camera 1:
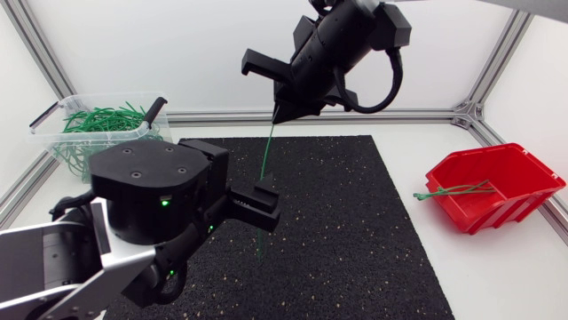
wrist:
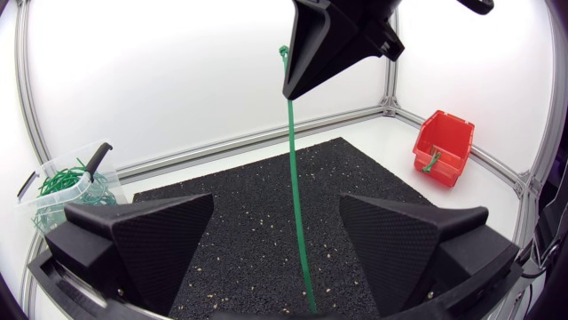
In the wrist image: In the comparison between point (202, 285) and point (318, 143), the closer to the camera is point (202, 285).
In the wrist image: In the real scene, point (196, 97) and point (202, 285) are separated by 450mm, point to point.
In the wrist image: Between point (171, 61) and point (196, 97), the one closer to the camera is point (171, 61).
